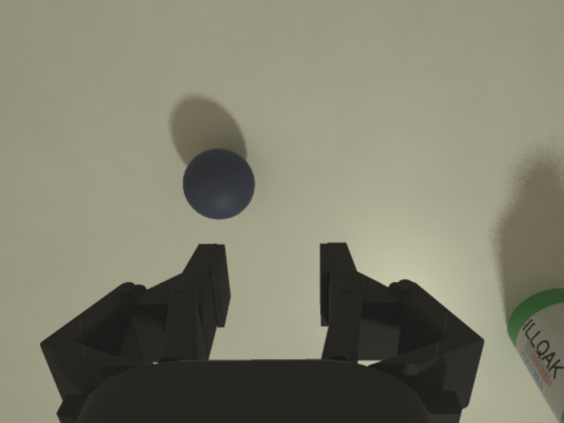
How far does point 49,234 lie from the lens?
11.85 inches

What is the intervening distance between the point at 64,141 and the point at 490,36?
24.4 cm

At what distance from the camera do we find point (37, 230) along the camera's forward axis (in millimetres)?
300

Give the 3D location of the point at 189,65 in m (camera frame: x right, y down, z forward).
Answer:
(-0.049, -0.079, 0.250)

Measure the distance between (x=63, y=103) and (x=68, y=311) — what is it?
5.89 inches

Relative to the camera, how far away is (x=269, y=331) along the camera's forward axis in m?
0.333

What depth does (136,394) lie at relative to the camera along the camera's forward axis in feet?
0.269

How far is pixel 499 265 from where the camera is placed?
0.988 feet

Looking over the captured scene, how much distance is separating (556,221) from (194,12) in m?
0.250

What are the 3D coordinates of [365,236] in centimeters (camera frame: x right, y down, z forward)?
(5.4, 1.6, 29.4)

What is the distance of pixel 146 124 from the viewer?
26.6cm

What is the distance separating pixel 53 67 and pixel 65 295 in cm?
15.4

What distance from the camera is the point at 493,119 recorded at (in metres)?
0.257

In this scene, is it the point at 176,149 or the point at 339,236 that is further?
the point at 339,236

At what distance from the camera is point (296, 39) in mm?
242

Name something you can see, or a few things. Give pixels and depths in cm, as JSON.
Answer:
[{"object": "ball", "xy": [218, 184], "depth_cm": 23.9}]
